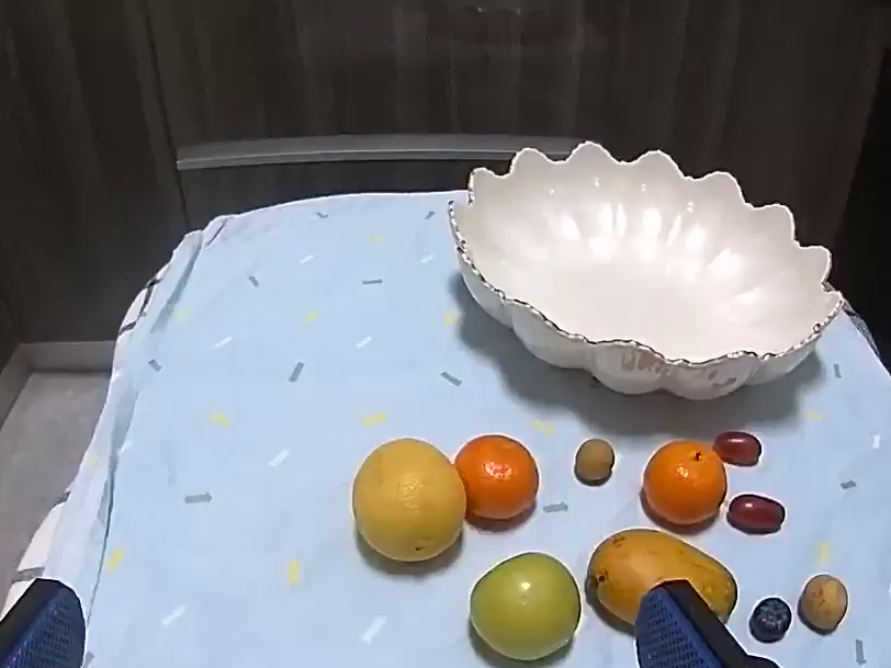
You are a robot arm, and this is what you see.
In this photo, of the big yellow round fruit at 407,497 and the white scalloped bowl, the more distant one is the white scalloped bowl.
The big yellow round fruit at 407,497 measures 5.2 centimeters across.
